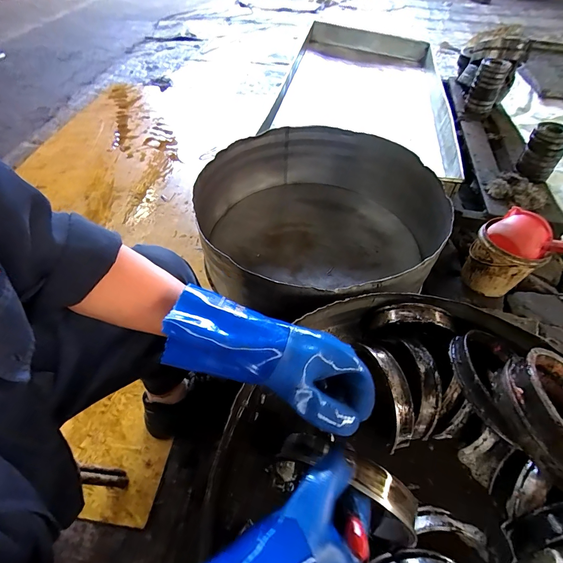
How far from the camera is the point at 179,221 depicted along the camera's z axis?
1231 millimetres

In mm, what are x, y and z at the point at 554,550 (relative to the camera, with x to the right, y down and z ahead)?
(318, 314, 373)

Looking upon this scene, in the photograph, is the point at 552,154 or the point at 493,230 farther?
the point at 552,154

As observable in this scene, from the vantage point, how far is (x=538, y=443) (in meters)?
0.367

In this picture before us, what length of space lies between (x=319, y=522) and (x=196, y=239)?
1022 millimetres

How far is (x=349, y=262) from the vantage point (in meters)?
0.865

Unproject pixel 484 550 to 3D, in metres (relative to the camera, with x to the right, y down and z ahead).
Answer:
(0.253, 0.335, 0.397)

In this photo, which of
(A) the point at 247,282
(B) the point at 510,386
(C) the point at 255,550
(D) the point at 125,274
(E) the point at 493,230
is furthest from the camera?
(E) the point at 493,230

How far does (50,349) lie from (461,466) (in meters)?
0.566

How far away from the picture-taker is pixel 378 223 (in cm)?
93.8

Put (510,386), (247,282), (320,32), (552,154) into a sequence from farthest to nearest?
(320,32)
(552,154)
(247,282)
(510,386)

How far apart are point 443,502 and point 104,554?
0.627m

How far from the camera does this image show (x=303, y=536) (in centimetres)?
26.2

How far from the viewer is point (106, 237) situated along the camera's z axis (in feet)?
1.152

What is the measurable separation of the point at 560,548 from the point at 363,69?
2.078 m

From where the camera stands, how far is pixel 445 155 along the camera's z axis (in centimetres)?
120.1

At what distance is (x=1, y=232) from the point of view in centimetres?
23.8

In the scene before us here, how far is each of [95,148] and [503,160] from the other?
183.2 centimetres

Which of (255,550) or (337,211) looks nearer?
(255,550)

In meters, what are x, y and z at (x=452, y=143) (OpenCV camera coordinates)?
(0.615, -0.494, 1.146)

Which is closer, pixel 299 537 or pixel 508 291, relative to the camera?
pixel 299 537

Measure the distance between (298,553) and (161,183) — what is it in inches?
53.91

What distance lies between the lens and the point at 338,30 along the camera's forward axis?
178.7 cm
